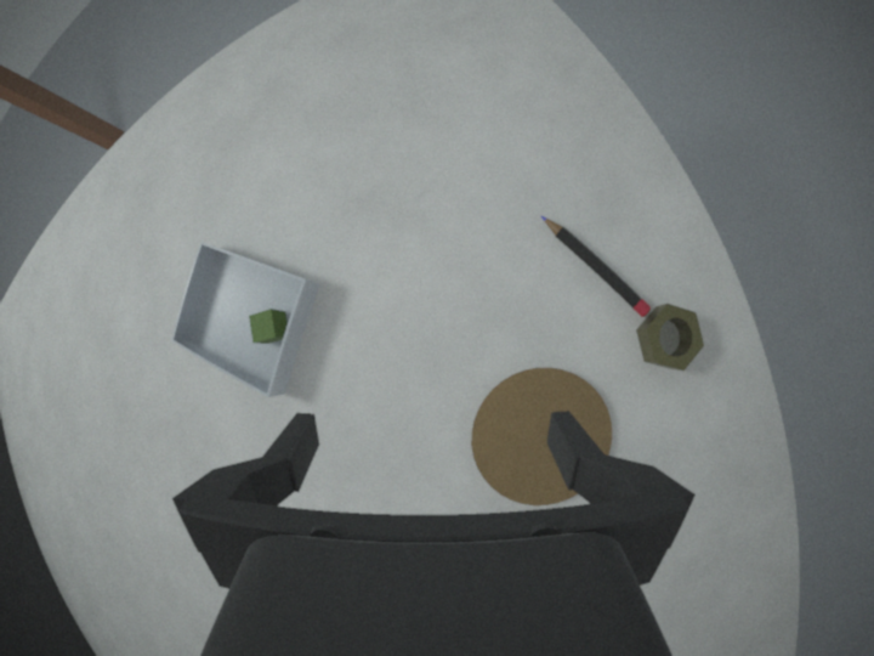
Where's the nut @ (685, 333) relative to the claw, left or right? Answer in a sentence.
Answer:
For alignment with the nut @ (685, 333), the direction of travel is right.
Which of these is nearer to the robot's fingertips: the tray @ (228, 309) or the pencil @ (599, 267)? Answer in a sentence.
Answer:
Of the tray @ (228, 309) and the pencil @ (599, 267), the one the claw is nearest to is the pencil.
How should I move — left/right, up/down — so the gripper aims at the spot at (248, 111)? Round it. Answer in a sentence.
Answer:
Getting the TCP in line with the spot at (248, 111) takes 18cm to the left and 17cm up.
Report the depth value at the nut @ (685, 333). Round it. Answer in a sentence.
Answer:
Along the camera's viewing axis, the nut @ (685, 333) is 22cm out.
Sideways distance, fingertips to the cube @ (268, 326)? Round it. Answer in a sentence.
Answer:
The lateral move that lines the hand up with the cube @ (268, 326) is 11cm to the left.
